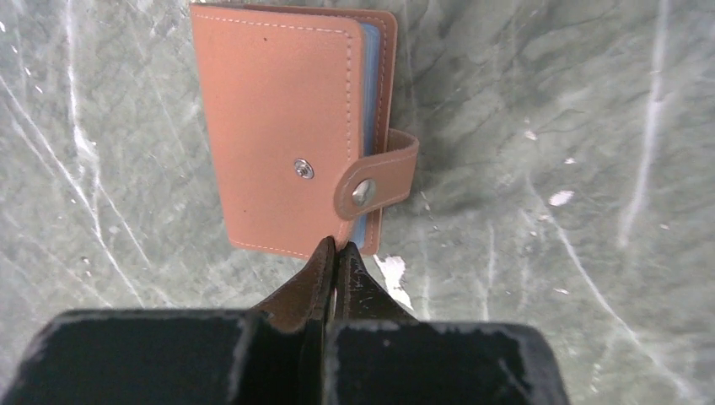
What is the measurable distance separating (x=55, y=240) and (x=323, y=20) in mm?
255

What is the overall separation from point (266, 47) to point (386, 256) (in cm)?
10.7

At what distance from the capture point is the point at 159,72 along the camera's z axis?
16.1cm

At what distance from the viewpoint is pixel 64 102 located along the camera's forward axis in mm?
184

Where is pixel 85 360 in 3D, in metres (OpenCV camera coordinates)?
(-0.024, 0.014, 0.031)

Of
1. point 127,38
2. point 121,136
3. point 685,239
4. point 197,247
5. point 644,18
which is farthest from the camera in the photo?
point 197,247

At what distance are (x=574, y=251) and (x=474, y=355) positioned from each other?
14.3cm

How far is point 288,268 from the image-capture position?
19.8cm

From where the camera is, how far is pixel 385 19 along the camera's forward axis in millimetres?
117

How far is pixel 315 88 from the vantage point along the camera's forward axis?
0.111 m

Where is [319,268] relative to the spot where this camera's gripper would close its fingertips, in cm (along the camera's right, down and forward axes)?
(-0.5, 0.1, -4.2)

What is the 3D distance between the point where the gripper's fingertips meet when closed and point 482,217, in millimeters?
61

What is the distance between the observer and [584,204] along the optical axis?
0.139 meters

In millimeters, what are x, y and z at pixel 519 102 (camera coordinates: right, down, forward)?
(58, -36, 128)

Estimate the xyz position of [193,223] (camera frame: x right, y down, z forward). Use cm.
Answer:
(-9.0, 1.0, 20.1)

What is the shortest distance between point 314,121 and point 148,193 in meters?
0.131

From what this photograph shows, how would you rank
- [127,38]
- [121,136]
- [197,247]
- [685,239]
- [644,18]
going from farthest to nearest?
[197,247] > [121,136] > [127,38] > [685,239] > [644,18]

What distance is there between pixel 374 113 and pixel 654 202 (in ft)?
0.354

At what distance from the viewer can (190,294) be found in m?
0.233

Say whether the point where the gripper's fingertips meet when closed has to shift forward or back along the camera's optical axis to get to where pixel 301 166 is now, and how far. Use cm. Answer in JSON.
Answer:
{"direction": "back", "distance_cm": 1.9}

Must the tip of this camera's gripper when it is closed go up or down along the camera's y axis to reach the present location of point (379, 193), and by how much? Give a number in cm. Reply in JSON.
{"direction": "up", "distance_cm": 2.1}

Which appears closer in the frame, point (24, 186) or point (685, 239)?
point (685, 239)

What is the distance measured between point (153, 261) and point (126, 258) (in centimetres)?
2.1

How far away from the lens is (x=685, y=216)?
0.132m

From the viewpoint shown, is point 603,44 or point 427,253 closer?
point 603,44

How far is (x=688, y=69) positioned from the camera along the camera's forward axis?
0.111 m
